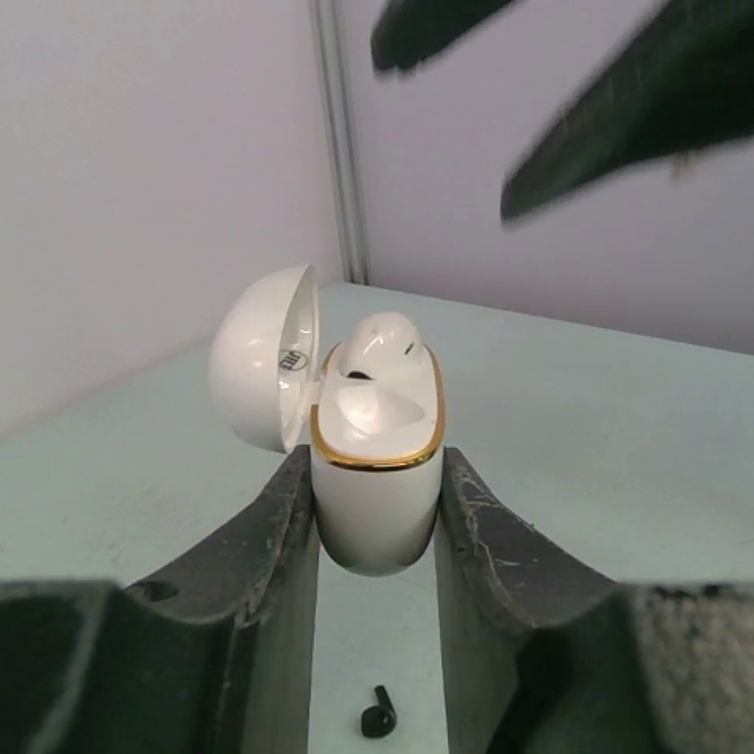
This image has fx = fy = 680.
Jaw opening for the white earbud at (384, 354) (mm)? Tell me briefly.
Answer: Roughly 15 millimeters.
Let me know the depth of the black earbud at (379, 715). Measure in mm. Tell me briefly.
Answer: About 342 millimeters.
